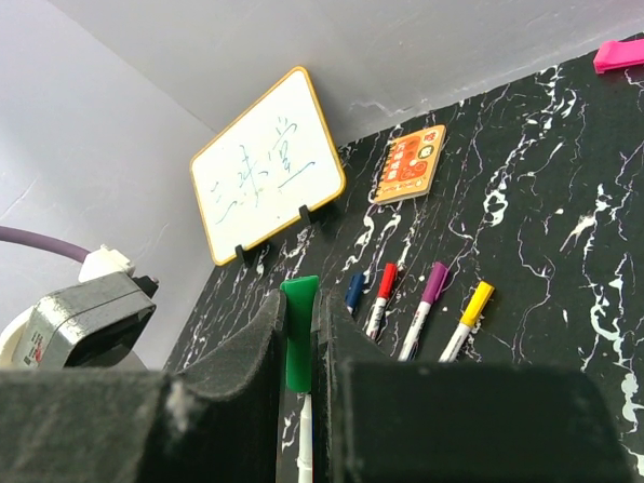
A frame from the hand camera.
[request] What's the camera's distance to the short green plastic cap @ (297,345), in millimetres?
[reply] 137 millimetres
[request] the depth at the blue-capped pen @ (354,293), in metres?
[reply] 0.467 metres
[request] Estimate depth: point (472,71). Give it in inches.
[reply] 20.5 inches
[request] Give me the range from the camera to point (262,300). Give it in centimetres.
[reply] 61.7 centimetres
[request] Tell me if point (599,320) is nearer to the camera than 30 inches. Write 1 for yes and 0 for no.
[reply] 1
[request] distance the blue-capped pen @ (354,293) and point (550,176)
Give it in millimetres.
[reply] 223 millimetres
